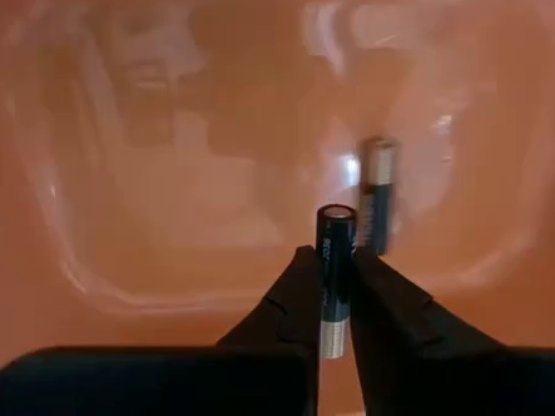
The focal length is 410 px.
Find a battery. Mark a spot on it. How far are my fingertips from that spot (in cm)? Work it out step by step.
Where the fingertips would meet: pixel (337, 260), depth ≈ 10.9 cm
Battery: pixel (380, 147), depth ≈ 13.9 cm
Ahead = object depth - fingertip depth = 13.9 - 10.9 = 3.0 cm
Right of the fingertips ≈ 1.8 cm
Down from the fingertips ≈ -3.4 cm
Total distance = sqrt(ahead^2 + right^2 + down^2) = sqrt(3.0^2 + 1.8^2 + (-3.4)^2) = 4.9 cm
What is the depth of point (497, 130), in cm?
14.2
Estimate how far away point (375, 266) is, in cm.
9.1
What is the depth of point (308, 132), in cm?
13.4
